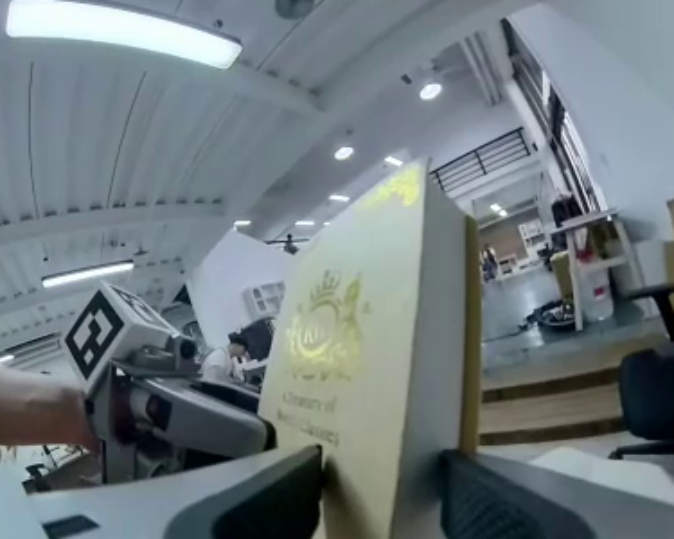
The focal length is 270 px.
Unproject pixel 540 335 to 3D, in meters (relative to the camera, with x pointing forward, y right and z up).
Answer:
(1.697, 1.587, -0.473)

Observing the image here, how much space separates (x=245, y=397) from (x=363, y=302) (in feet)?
0.574

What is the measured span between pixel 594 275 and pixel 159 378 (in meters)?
2.323

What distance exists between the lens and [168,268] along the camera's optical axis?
14.755ft

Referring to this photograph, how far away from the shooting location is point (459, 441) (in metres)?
0.085

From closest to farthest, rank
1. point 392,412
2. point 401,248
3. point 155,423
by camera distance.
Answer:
point 392,412
point 401,248
point 155,423

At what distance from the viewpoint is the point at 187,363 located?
0.242 meters

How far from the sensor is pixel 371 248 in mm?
125

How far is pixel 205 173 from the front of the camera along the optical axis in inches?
112.66

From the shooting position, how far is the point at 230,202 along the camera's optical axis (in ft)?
11.419

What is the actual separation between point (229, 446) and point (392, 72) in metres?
2.508

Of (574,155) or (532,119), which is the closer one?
(574,155)

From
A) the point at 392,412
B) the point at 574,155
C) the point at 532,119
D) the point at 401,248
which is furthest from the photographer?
the point at 532,119

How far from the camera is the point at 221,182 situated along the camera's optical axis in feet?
10.382

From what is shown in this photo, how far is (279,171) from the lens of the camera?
2864 mm

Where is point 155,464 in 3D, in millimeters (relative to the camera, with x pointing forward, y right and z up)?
(169, -156, -148)

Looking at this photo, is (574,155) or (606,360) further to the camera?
(574,155)

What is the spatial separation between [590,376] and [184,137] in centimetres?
349.4

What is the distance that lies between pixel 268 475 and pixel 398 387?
2.15 inches

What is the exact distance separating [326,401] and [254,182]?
333.6 centimetres

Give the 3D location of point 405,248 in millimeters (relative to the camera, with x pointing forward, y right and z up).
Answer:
(111, 28, 9)

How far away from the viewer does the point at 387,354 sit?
0.320 ft

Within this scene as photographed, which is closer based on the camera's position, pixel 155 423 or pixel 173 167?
pixel 155 423
